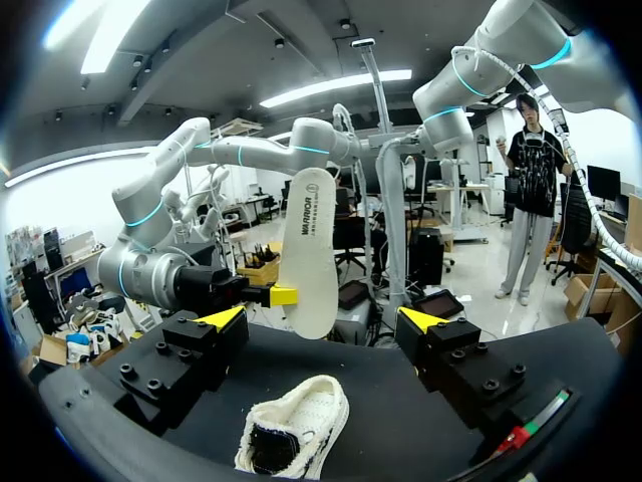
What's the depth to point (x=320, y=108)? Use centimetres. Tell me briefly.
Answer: Point (x=320, y=108) appears at a camera distance of 456.5 cm.
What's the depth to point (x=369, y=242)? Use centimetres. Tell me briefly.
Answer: Point (x=369, y=242) appears at a camera distance of 114.4 cm.
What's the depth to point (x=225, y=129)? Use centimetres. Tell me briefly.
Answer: Point (x=225, y=129) appears at a camera distance of 415.1 cm.
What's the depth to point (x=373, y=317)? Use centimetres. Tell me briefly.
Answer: Point (x=373, y=317) appears at a camera distance of 124.6 cm.
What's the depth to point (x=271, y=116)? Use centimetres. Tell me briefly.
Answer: Point (x=271, y=116) appears at a camera distance of 488.6 cm.
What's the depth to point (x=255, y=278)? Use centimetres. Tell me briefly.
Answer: Point (x=255, y=278) appears at a camera distance of 219.8 cm.
